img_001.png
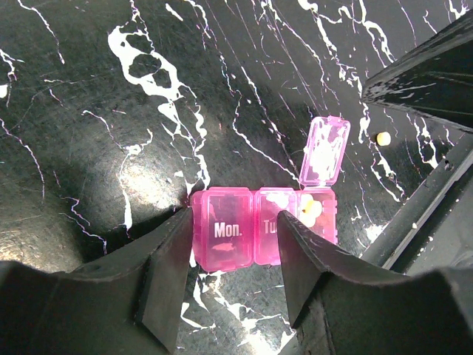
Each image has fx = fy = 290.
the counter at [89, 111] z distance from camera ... 0.133 m
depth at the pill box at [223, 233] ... 0.137 m
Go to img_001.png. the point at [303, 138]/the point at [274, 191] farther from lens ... The point at [303, 138]
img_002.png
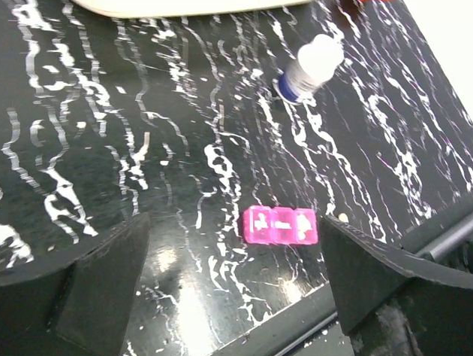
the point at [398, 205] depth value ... 0.434 m
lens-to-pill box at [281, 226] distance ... 0.321 m
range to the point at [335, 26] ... 0.512 m
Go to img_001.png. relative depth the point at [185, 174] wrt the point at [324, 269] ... 0.078 m
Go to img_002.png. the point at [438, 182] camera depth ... 0.488 m
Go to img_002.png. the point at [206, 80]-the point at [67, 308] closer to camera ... The point at [67, 308]
